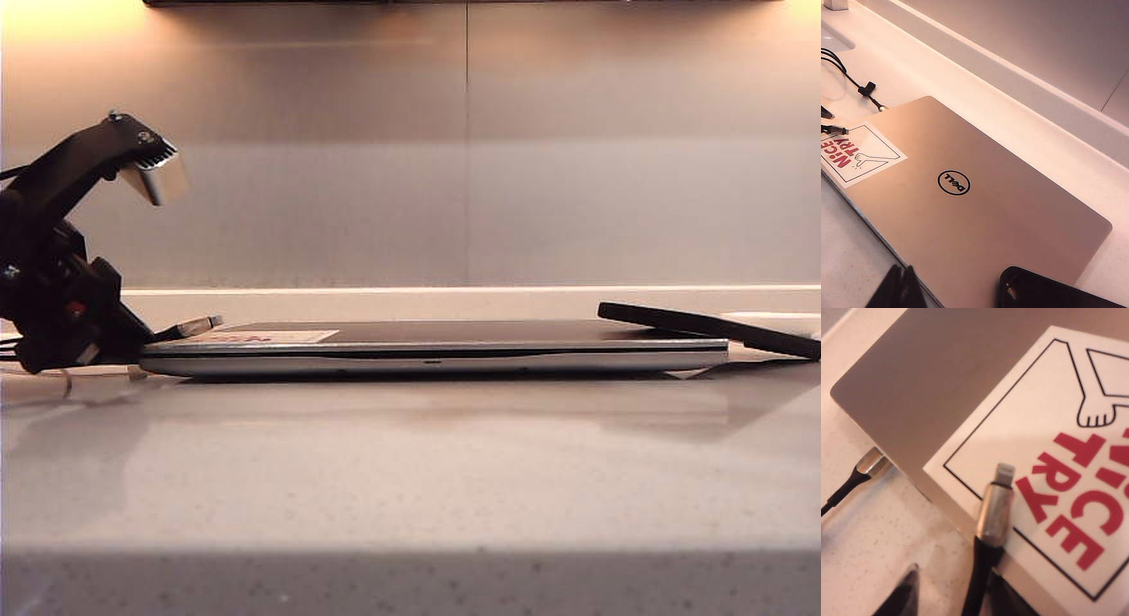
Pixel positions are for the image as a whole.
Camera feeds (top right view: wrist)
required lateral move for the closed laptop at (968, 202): Right
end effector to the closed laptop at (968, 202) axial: 8.3 inches
